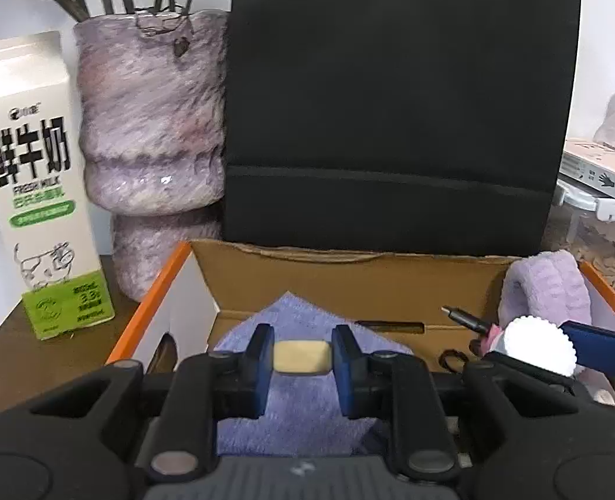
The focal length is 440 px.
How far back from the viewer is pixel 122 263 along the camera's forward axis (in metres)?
0.35

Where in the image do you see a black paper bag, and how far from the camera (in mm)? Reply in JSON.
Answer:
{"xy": [396, 95], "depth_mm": 282}

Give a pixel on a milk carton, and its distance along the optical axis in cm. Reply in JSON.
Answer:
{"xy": [34, 188], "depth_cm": 26.0}

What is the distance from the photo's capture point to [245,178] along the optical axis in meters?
0.31

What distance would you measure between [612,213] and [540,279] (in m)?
0.10

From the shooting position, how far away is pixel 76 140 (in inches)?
10.65

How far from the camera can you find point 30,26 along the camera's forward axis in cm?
34.3

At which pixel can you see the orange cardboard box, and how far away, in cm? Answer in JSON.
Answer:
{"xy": [148, 306], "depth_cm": 24.5}

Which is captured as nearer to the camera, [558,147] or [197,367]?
[197,367]

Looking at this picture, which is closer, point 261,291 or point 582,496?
point 582,496

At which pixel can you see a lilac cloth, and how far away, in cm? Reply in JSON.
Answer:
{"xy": [301, 417], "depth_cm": 18.7}

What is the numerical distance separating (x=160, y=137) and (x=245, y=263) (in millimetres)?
112

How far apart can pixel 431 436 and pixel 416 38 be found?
266 millimetres

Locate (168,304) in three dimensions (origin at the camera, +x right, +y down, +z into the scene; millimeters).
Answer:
(-89, 36, 272)

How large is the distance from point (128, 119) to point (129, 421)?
0.792 ft

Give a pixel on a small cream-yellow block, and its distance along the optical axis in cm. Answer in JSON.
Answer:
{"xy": [301, 357], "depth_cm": 14.2}

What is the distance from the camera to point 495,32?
25.2 cm

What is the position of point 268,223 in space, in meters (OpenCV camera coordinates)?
(-0.029, -0.019, 0.324)

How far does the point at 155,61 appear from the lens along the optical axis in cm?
25.6

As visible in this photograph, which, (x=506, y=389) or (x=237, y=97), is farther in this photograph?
(x=237, y=97)

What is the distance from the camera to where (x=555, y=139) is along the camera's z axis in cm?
27.7

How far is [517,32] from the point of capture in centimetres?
24.8
